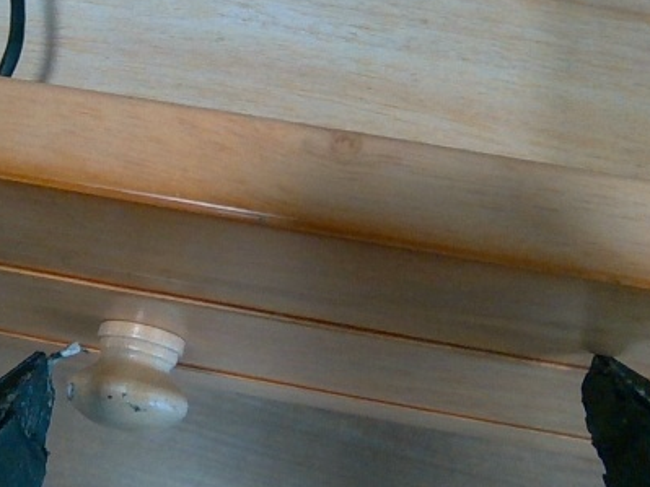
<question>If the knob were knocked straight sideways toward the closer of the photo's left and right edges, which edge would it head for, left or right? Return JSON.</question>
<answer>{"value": "left"}</answer>
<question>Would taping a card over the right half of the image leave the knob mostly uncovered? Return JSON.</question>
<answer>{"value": "yes"}</answer>
